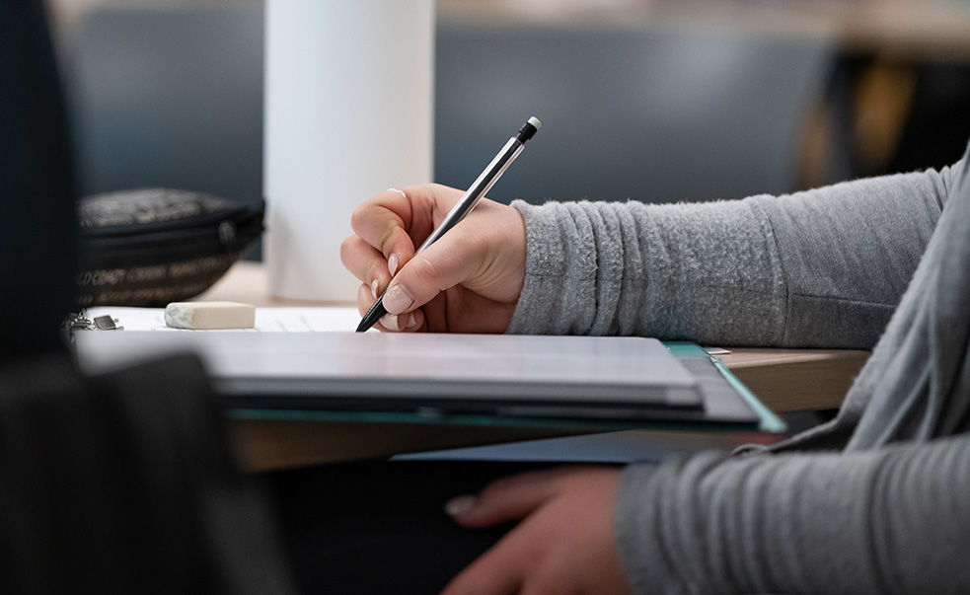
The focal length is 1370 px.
closer to camera (the notebook at <419, 368> vs the white eraser at <209, 315>):
the notebook
sensor-to-white paper at <262, 320> distance:
0.776 m
point <404, 62> distance to camera:
0.963 m
